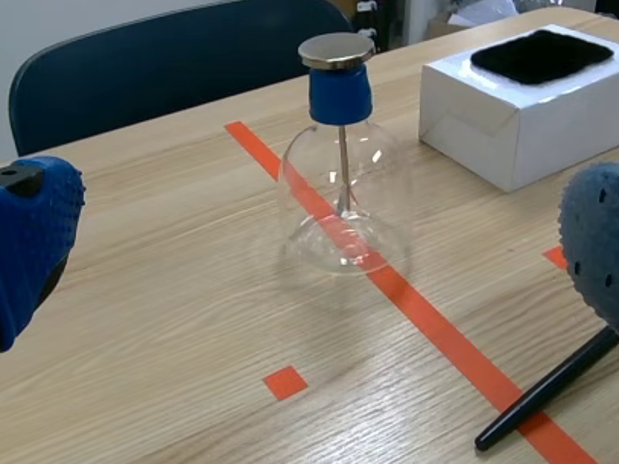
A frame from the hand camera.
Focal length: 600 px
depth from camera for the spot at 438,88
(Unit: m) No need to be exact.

0.52 m

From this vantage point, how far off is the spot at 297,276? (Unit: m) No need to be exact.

0.43 m

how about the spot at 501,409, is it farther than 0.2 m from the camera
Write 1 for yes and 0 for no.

1

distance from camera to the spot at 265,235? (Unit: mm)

465 mm

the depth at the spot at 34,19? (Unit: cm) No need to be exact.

161 cm

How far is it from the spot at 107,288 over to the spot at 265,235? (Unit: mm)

124 mm

